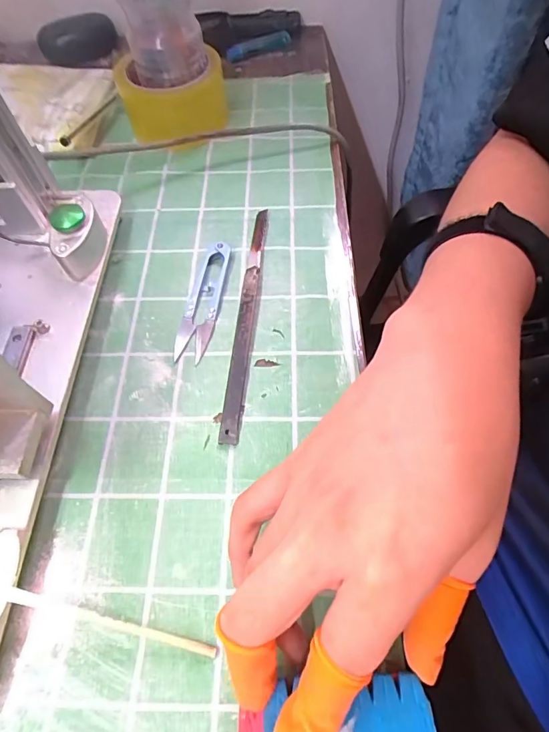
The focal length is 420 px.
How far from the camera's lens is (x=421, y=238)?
42.5cm

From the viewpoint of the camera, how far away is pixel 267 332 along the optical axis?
297mm

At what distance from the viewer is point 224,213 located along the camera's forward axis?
1.172ft

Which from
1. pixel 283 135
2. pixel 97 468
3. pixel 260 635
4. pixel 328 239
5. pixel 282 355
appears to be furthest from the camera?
pixel 283 135

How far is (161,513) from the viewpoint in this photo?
241 mm

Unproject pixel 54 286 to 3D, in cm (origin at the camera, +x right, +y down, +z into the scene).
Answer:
(-15.8, -5.7, 30.2)

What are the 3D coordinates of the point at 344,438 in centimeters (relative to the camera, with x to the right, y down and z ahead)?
(2.8, 2.9, 17.0)

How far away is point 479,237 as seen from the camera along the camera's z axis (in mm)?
231

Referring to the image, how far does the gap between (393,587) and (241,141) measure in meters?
0.39

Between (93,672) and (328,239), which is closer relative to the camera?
(93,672)

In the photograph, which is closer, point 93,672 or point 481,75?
point 93,672

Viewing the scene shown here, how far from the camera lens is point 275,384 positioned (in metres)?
0.28

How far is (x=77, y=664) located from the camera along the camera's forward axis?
0.21 metres

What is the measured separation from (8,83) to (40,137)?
0.11 metres

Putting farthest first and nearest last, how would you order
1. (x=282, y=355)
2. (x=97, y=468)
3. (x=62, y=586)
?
(x=282, y=355) → (x=97, y=468) → (x=62, y=586)

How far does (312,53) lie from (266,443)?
0.47m

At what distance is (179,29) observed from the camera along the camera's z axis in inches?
13.64

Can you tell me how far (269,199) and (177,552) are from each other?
281 millimetres

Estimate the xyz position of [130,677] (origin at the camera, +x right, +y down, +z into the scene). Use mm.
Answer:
(-69, 150, 203)

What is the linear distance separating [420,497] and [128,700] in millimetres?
173

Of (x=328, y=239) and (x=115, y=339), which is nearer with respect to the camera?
(x=115, y=339)

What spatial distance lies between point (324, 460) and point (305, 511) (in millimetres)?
21

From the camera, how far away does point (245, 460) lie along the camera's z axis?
25.2 centimetres
